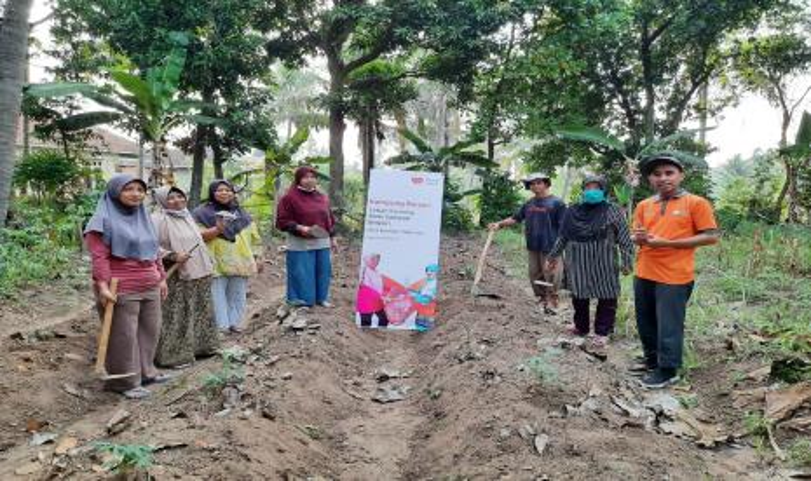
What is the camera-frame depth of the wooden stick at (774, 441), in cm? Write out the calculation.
Edge pixels: (766, 423), (782, 460)
Real size across the line of sight ≈ 22.4 cm
Size in pixels = sqrt((782 - 766)^2 + (460 - 423)^2) = 40 px
Focal length ≈ 670 px
Depth = focal length * real size / size in pixels = 670 * 22.4 / 40 = 375.2 cm
